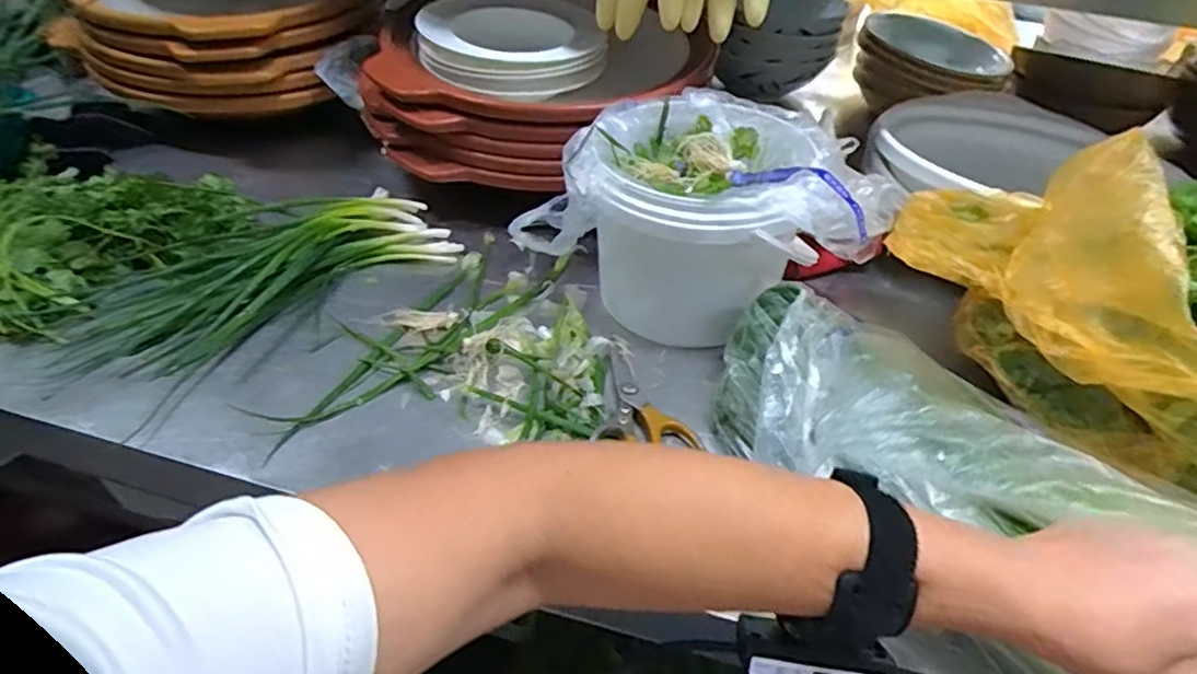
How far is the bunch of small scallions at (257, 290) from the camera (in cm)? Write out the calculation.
Edge pixels: (63, 374), (423, 203)
Actual span ~ 37.4 cm
Apparent span = sqrt((423 - 63)**2 + (374 - 203)**2) = 399 px
Focal length ~ 670 px
Distance = focal length * actual span / apparent span = 670 * 37.4 / 399 = 62.8 cm
